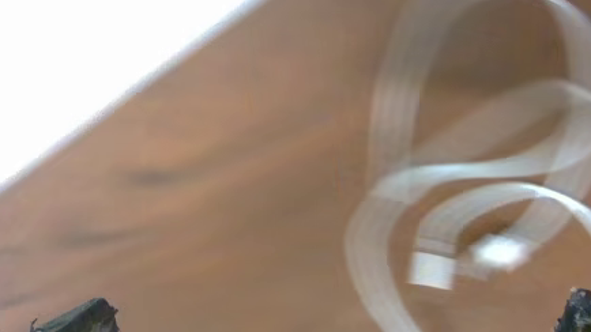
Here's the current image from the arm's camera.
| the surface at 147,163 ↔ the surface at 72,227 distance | 8.2 centimeters |
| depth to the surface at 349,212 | 25.8 centimeters |
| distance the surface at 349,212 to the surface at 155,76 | 18.6 centimeters |
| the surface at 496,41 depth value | 24.0 centimeters |
